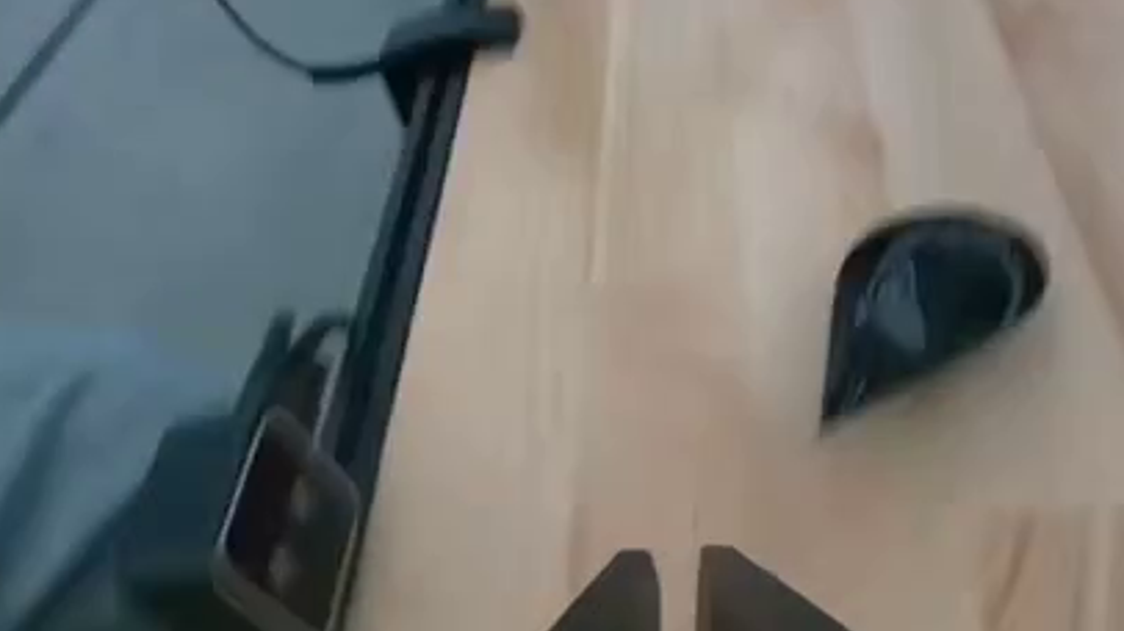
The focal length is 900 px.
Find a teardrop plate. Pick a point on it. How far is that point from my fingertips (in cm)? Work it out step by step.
Where the fingertips would meet: pixel (683, 588), depth ≈ 10.9 cm
Teardrop plate: pixel (934, 303), depth ≈ 23.3 cm
Forward = object depth − fingertip depth = 23.3 − 10.9 = 12.4 cm
Right of the fingertips ≈ 7.7 cm
Down from the fingertips ≈ -5.3 cm
Straight-line distance = √(forward² + right² + down²) = √(12.4² + 7.7² + (-5.3)²) = 15.5 cm
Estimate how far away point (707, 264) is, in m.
0.270
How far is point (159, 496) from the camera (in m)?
0.186
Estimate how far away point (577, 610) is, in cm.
8.5
